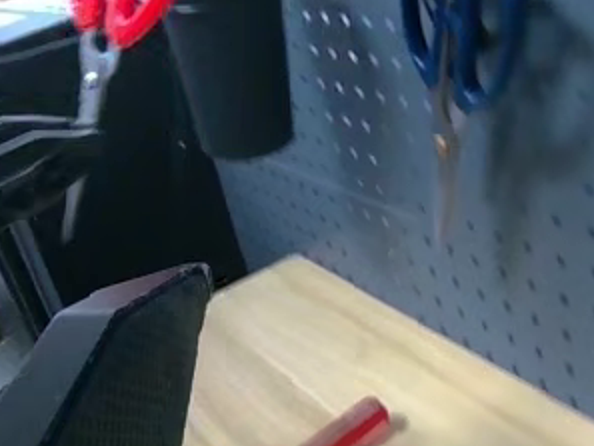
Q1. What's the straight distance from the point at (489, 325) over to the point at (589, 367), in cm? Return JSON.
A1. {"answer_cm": 8.3}

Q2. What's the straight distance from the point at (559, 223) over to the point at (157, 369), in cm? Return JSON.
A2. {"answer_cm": 33.1}

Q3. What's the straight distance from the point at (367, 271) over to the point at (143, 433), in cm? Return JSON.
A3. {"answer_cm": 52.8}

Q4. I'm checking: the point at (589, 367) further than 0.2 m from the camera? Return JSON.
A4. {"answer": true}

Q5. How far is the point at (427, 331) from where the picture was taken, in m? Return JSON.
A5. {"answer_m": 0.556}

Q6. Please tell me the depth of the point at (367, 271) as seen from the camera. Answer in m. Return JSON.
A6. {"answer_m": 0.607}

